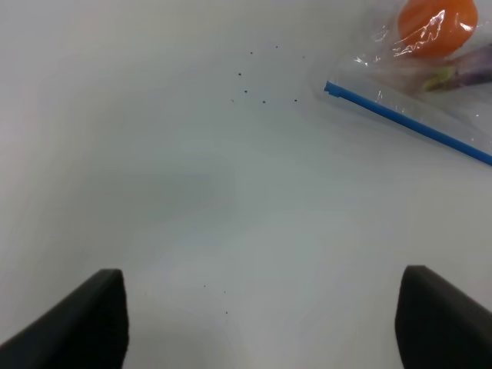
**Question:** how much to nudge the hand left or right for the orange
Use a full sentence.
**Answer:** Measured sideways from the fingers, the position of the orange is 14.4 centimetres to the right.

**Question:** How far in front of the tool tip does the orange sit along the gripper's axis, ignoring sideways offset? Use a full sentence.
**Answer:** Projected onto the approach axis, the distance from the fingertips to the orange comes to 28.9 centimetres.

